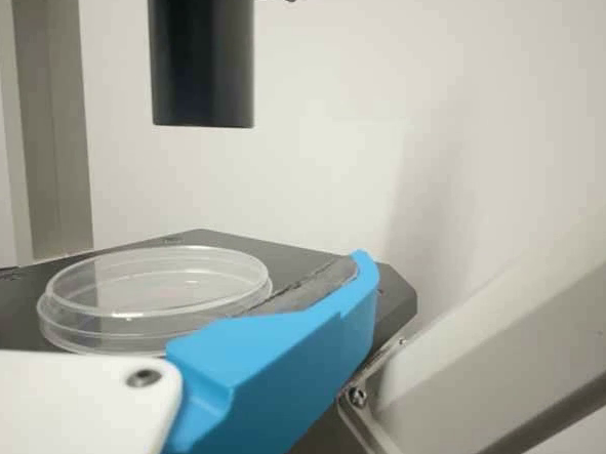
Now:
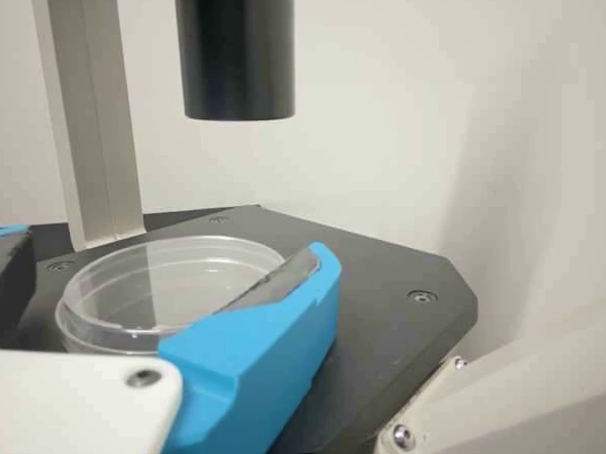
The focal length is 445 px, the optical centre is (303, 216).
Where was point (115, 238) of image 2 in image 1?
[65, 254]
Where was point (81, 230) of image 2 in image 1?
[29, 245]
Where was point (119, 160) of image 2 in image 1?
[74, 175]
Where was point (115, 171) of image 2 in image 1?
[70, 186]
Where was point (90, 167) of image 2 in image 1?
[45, 181]
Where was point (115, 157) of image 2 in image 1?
[70, 172]
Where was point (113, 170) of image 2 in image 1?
[68, 185]
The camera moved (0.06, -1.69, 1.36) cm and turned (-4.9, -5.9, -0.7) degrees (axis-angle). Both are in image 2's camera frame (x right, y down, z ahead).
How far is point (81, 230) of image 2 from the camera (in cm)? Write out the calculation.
In image 1: (29, 245)
Lens distortion: small
With the camera's turn undone = (29, 245) rotated by (4.9, 5.9, 0.7) degrees = (89, 203)
Parallax in y = 203 - 230 = -27 px
Pixels from centre = 203 - 216 = -13 px
Depth = (focal length * move down - pixels from centre * move ahead) / parallax = (445 * (-1.69) - (-13) * 1.36) / (-27) = (-752.05 - (-17.68)) / (-27) = -734.37 / (-27) = 27.2 cm
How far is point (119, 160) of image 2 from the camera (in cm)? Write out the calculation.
In image 1: (74, 175)
Lens distortion: small
With the camera's turn undone = (74, 175) rotated by (4.9, 5.9, 0.7) degrees = (128, 137)
Parallax in y = 137 - 160 = -23 px
Pixels from centre = 137 - 216 = -79 px
Depth = (focal length * move down - pixels from centre * move ahead) / parallax = (445 * (-1.69) - (-79) * 1.36) / (-23) = (-752.05 - (-107.44)) / (-23) = -644.61 / (-23) = 28.0 cm
